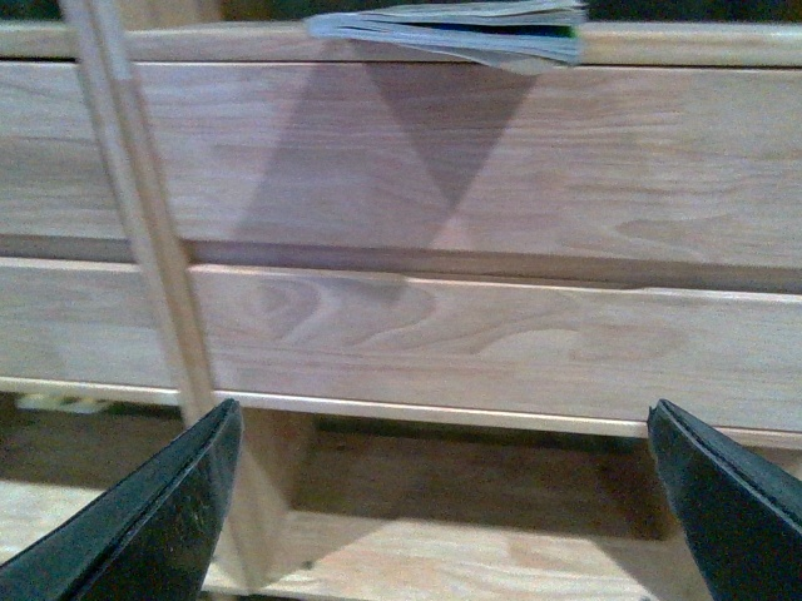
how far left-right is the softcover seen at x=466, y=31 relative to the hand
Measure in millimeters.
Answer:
28 millimeters right
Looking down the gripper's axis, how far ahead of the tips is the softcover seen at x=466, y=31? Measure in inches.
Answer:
approximately 9.6 inches
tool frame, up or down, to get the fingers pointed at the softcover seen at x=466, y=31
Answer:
up
